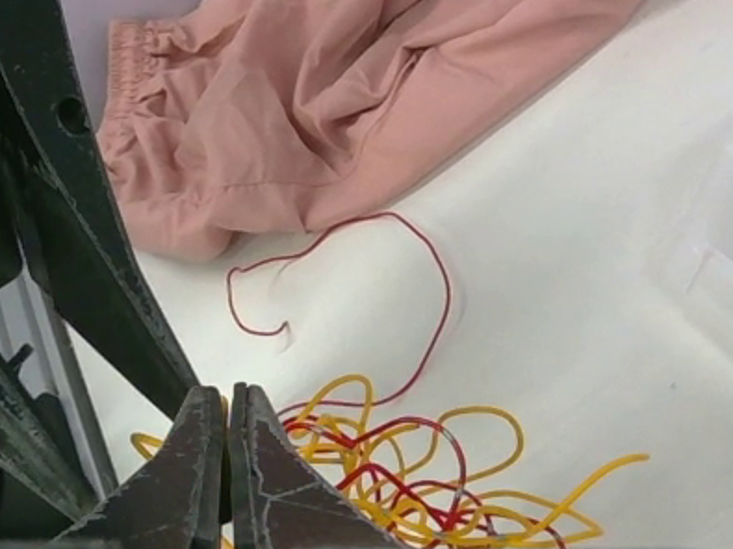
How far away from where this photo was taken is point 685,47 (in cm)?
43.5

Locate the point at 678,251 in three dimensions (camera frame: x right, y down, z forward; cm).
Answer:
(12.0, -0.9, 34.0)

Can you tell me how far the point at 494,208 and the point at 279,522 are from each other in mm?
371

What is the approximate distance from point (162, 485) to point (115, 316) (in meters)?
0.10

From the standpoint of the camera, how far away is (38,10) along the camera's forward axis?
0.17 metres

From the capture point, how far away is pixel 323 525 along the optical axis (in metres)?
0.08

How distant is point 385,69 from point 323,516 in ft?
1.43

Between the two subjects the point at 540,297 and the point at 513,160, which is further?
the point at 513,160

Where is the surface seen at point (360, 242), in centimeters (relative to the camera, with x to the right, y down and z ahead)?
(-0.5, -1.8, 47.2)

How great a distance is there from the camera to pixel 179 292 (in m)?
0.53

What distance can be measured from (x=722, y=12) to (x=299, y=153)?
0.23m

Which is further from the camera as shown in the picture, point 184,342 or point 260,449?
point 184,342

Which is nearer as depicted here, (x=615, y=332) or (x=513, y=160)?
(x=615, y=332)

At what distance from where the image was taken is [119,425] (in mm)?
494

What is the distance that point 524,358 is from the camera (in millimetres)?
391

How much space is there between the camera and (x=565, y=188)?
42.6 centimetres

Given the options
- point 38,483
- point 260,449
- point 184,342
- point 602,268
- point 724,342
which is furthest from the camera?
point 184,342

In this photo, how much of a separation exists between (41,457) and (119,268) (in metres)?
0.05

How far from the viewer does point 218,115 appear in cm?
47.6

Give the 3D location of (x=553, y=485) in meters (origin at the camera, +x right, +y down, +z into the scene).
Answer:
(0.078, 0.090, 0.355)

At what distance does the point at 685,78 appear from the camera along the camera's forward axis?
0.43 metres

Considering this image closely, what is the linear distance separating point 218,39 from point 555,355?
0.38 meters

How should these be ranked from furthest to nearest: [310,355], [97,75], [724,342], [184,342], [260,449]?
[97,75] > [184,342] > [310,355] > [724,342] > [260,449]
